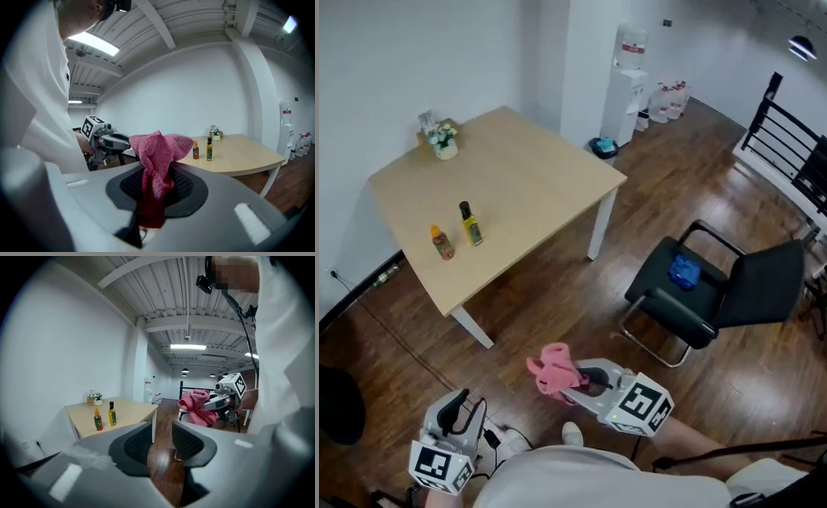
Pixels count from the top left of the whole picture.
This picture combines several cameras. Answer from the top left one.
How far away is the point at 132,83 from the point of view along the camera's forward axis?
194.0 centimetres

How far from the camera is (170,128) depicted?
1.574 metres

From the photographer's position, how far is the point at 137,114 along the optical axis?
6.480 feet

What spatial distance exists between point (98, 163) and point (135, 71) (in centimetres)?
316.4

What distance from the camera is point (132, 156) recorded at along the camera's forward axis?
240.4 cm

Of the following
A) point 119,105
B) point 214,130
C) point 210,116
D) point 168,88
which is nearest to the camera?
point 214,130

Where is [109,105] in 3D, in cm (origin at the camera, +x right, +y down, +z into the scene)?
(-193.7, -79.8, 262.7)

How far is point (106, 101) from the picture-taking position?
2.769 meters

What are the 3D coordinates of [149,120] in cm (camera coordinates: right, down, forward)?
(-20.6, -11.3, 180.2)

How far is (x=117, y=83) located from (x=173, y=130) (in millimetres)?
2402

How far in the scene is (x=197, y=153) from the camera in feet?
2.006

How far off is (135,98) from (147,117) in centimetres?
68.3

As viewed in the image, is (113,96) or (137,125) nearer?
(137,125)

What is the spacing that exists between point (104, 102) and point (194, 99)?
3455 millimetres

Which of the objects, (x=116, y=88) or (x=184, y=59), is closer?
(x=184, y=59)

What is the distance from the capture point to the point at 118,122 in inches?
95.80

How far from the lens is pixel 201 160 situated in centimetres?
58.0
